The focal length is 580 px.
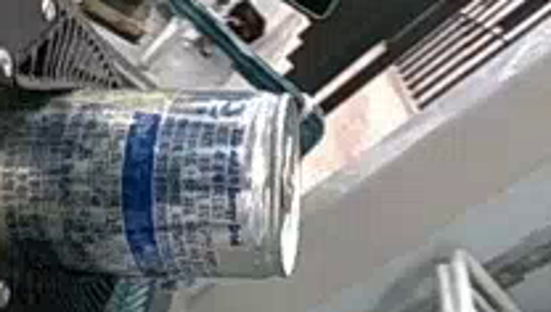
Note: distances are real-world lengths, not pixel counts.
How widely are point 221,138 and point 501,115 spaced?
0.171m

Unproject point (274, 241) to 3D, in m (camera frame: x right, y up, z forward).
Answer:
(0.000, -0.021, 0.140)

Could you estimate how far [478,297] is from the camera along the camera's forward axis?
27.6cm

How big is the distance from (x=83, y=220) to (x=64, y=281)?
2.4cm

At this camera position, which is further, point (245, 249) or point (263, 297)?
point (263, 297)

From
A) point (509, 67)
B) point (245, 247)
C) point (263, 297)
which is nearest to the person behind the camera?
point (245, 247)

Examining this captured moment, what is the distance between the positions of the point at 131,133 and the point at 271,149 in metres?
0.036

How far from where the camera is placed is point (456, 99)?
286mm

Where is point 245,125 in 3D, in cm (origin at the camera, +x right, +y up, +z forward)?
(-0.8, 0.8, 14.7)

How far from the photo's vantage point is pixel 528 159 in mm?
271

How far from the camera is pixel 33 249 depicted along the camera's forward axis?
0.490 ft

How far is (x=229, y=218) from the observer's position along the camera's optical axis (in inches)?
5.41

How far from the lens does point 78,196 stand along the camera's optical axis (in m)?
0.143

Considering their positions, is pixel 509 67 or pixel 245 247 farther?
pixel 509 67

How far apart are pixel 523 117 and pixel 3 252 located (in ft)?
0.730

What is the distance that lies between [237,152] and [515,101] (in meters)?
0.172

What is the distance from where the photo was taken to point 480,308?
0.275m

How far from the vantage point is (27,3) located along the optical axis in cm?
14.8

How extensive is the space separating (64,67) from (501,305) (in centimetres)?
24.2

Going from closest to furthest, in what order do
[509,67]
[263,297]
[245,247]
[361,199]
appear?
[245,247] → [509,67] → [361,199] → [263,297]

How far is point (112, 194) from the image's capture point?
0.465 ft

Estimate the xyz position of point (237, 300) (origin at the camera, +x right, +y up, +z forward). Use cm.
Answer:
(-2.3, -8.6, 34.1)

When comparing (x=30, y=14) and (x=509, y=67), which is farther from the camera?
(x=509, y=67)
